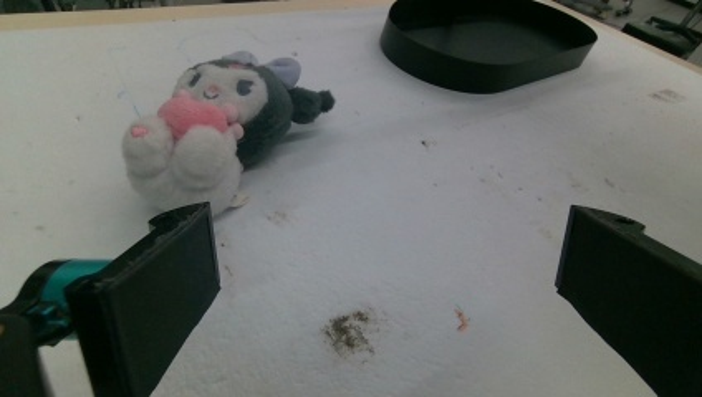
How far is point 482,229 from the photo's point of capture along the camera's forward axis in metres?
0.219

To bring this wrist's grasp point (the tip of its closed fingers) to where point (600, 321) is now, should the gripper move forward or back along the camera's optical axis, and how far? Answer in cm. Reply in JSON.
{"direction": "back", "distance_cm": 3.6}

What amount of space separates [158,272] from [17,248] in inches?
5.89

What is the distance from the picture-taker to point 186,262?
0.260 ft

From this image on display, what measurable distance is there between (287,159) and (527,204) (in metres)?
0.163

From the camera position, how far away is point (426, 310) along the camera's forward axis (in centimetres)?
17.6

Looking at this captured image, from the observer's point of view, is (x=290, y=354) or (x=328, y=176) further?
(x=328, y=176)

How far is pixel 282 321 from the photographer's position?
16.0 cm

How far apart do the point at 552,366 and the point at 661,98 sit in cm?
40.5

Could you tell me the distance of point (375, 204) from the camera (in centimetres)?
21.9

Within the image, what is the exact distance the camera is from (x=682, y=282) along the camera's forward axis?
0.199 ft

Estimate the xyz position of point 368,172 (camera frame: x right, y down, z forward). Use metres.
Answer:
(0.011, -0.017, 0.237)

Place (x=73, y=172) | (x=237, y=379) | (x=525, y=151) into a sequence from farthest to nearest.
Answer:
(x=525, y=151) > (x=73, y=172) > (x=237, y=379)

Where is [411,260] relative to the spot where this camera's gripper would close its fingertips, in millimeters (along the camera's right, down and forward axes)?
(23, 26, 81)

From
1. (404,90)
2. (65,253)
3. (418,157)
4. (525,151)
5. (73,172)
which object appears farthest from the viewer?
(404,90)

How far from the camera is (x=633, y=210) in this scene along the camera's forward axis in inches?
10.10

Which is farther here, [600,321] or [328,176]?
[328,176]

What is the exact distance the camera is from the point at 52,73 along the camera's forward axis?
0.843 feet

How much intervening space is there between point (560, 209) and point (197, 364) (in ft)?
0.772

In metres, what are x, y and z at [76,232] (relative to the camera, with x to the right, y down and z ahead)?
(-0.134, 0.016, 0.174)

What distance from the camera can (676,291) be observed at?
6.1 centimetres

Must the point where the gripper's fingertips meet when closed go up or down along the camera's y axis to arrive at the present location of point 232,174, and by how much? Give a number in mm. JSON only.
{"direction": "up", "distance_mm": 19}

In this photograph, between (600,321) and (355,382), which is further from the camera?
(355,382)

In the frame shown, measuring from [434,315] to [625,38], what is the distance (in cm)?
61.5

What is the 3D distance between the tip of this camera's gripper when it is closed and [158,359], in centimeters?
6.9

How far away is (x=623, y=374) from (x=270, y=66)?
0.250m

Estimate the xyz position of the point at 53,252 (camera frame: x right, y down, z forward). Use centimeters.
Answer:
(-13.8, 2.5, 16.5)
